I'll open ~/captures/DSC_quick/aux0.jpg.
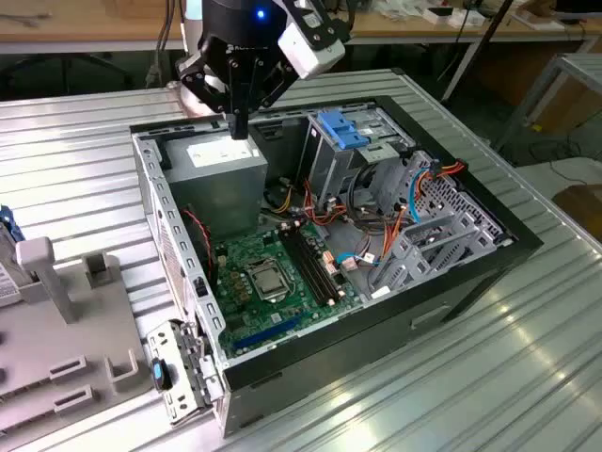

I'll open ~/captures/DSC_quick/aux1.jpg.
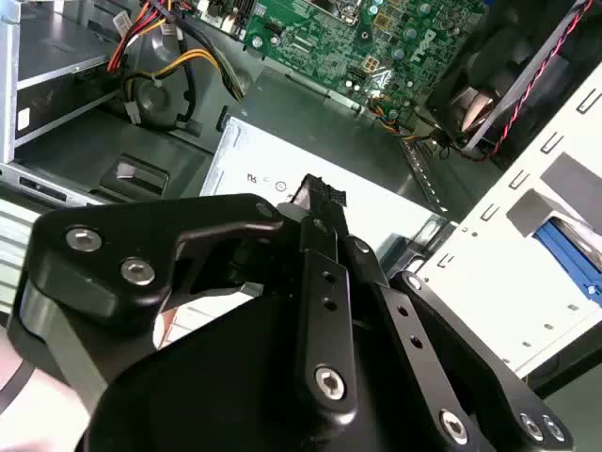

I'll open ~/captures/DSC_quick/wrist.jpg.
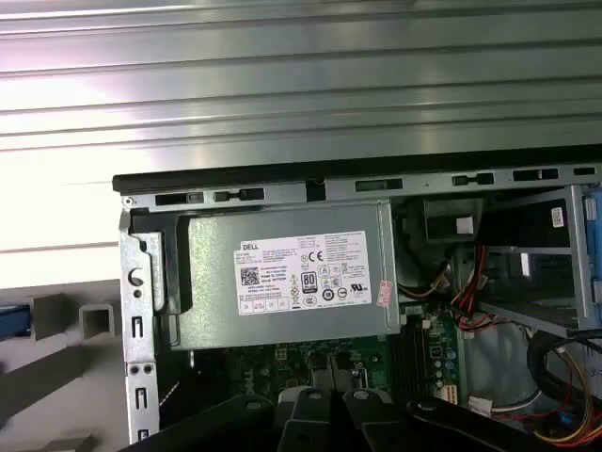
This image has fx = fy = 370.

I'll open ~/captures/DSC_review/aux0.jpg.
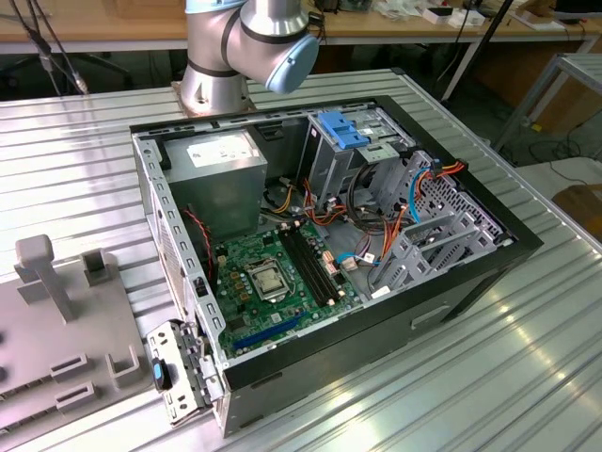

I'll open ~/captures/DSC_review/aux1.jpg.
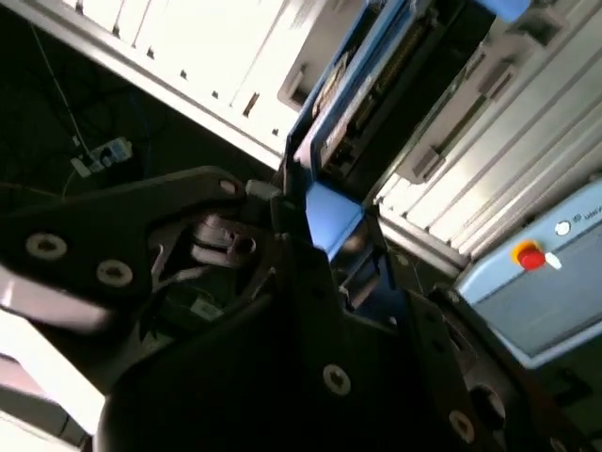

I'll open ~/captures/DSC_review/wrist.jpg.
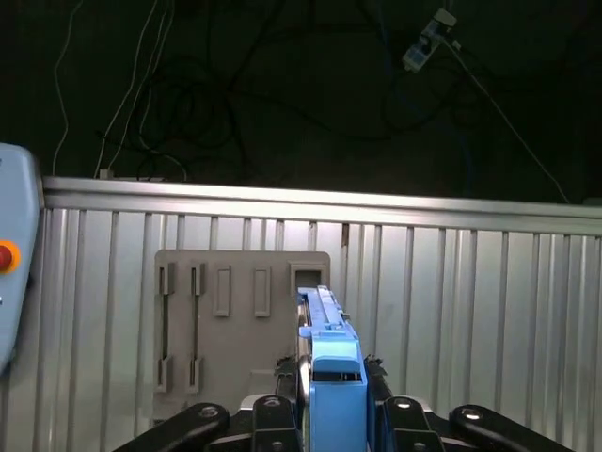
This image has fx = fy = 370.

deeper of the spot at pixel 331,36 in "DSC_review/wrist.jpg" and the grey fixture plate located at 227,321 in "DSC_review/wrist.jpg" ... spot at pixel 331,36 in "DSC_review/wrist.jpg"
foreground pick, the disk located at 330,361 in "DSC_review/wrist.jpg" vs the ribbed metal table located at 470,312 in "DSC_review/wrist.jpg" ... disk
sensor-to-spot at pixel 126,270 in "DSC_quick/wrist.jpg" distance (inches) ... 7.9
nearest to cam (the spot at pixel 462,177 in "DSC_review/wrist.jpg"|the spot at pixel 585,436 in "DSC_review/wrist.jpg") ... spot at pixel 585,436 in "DSC_review/wrist.jpg"
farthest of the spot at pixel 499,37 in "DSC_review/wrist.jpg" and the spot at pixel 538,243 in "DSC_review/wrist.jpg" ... spot at pixel 499,37 in "DSC_review/wrist.jpg"
